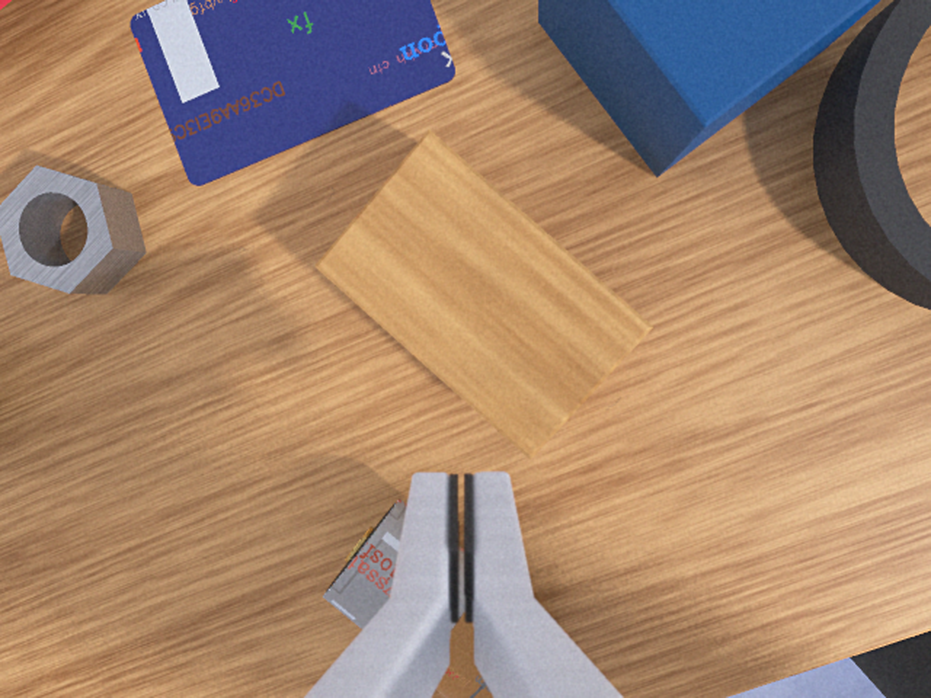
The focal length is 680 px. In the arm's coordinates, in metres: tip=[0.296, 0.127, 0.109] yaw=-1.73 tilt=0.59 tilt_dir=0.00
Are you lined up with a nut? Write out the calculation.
Nut: at (42, 224)
Going straight down, the gripper lands at: (491, 425)
Error right in the image ≈ -0.133 m
Error up in the image ≈ 0.061 m
Image right, in the arm's axes = (cos(yaw), sin(yaw)) = (cos(-1.73), sin(-1.73)) = (-0.159, -0.987)
Image up, in the arm's axes = (-sin(yaw), cos(yaw)) = (0.987, -0.159)
Move = error right · image right + error up · image up = -0.133 · (-0.159, -0.987) + 0.061 · (0.987, -0.159) = (0.081, 0.122) m
Goal = tip + move = (0.296, 0.127) + (0.081, 0.122) = (0.377, 0.249) m
Length of the move = √(0.081² + 0.122²) = 0.146 m
Lined up (within 0.02 m)? 0.146 ≥ 0.02, so no
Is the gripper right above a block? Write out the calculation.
Block: at (482, 295)
Going straight down, the gripper lands at: (491, 425)
Error right in the image ≈ 0.000 m
Error up in the image ≈ 0.037 m
Image right, in the arm's axes = (cos(yaw), sin(yaw)) = (cos(-1.73), sin(-1.73)) = (-0.159, -0.987)
Image up, in the arm's axes = (-sin(yaw), cos(yaw)) = (0.987, -0.159)
Move = error right · image right + error up · image up = 0.000 · (-0.159, -0.987) + 0.037 · (0.987, -0.159) = (0.037, -0.006) m
Goal = tip + move = (0.296, 0.127) + (0.037, -0.006) = (0.333, 0.121) m
Length of the move = √(0.037² + (-0.006)²) = 0.037 m
Lined up (within 0.02 m)? 0.037 ≥ 0.02, so no
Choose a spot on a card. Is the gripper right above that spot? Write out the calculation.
Card: at (281, 71)
Going straight down, the gripper lands at: (491, 425)
Error right in the image ≈ -0.061 m
Error up in the image ≈ 0.105 m
Image right, in the arm's axes = (cos(yaw), sin(yaw)) = (cos(-1.73), sin(-1.73)) = (-0.159, -0.987)
Image up, in the arm's axes = (-sin(yaw), cos(yaw)) = (0.987, -0.159)
Move = error right · image right + error up · image up = -0.061 · (-0.159, -0.987) + 0.105 · (0.987, -0.159) = (0.113, 0.044) m
Goal = tip + move = (0.296, 0.127) + (0.113, 0.044) = (0.409, 0.171) m
Length of the move = √(0.113² + 0.044²) = 0.121 m
Lined up (within 0.02 m)? 0.121 ≥ 0.02, so no
